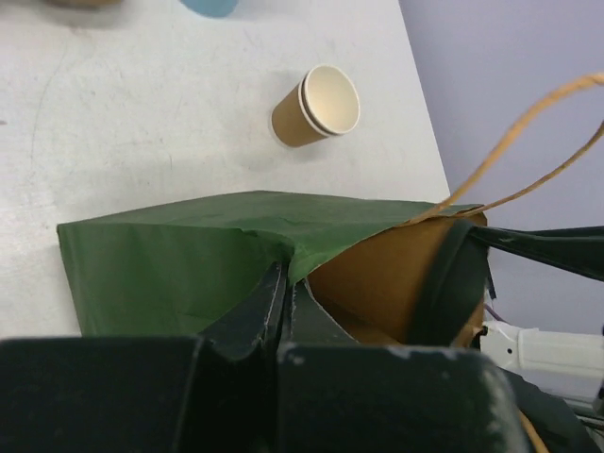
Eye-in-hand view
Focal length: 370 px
- length of the cup at 322,109 (centimetres): 11.3
- grip width for the cup at 322,109 (centimetres): 7.5
